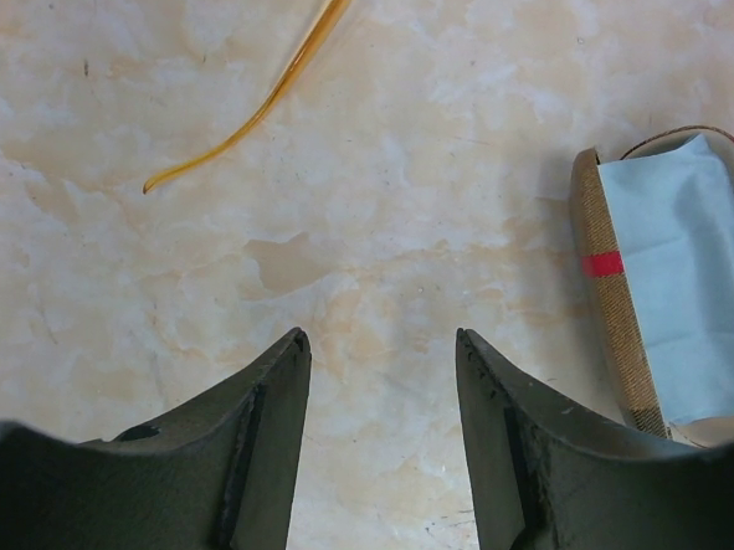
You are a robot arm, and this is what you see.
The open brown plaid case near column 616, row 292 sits 20 cm from the camera.
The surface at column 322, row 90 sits 25 cm from the camera.
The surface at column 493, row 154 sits 25 cm from the camera.
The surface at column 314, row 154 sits 25 cm from the camera.
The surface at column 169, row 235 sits 24 cm from the camera.
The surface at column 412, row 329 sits 24 cm from the camera.
